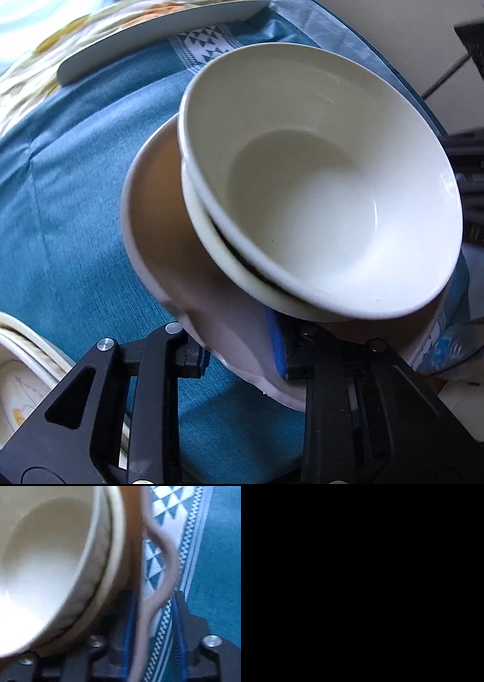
In camera coordinates, the surface at <74, 559> has a depth of 12 centimeters.
From the camera's viewpoint, the farther of the surface at <94, 610> and the surface at <35, 575> is the surface at <35, 575>.
A string stretched from the surface at <74, 559> to the surface at <44, 509> would measure 4 centimeters.
